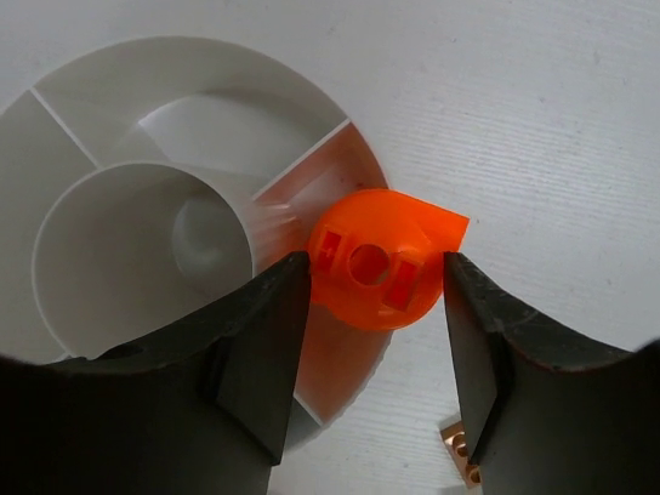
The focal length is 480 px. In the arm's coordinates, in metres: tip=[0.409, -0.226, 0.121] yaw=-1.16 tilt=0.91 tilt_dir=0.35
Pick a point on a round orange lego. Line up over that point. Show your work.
Round orange lego: pixel (386, 259)
Where the gripper would land: (373, 262)
Gap right in the image: about 0.004 m
Gap up in the image: about 0.002 m
Image right, in the arm's axes = (cos(yaw), sin(yaw)) = (cos(-1.16), sin(-1.16)) = (0.399, -0.917)
Image up, in the arm's axes = (-sin(yaw), cos(yaw)) = (0.917, 0.399)
Move = gap right * image right + gap up * image up = 0.004 * (0.399, -0.917) + 0.002 * (0.917, 0.399) = (0.003, -0.003) m
Goal = tip + move = (0.409, -0.226) + (0.003, -0.003) = (0.412, -0.229) m
Length of the move = sqrt(0.003^2 + (-0.003)^2) = 0.004 m
Already lined up (within 0.02 m)? 0.004 < 0.02, so yes
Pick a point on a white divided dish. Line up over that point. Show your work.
White divided dish: pixel (182, 49)
Where the gripper would land: (373, 262)
Gap right in the image: about -0.063 m
Gap up in the image: about 0.072 m
Image right, in the arm's axes = (cos(yaw), sin(yaw)) = (cos(-1.16), sin(-1.16)) = (0.399, -0.917)
Image up, in the arm's axes = (-sin(yaw), cos(yaw)) = (0.917, 0.399)
Move = gap right * image right + gap up * image up = -0.063 * (0.399, -0.917) + 0.072 * (0.917, 0.399) = (0.041, 0.086) m
Goal = tip + move = (0.409, -0.226) + (0.041, 0.086) = (0.450, -0.140) m
Length of the move = sqrt(0.041^2 + 0.086^2) = 0.095 m
Already lined up (within 0.02 m)? 0.095 >= 0.02, so no
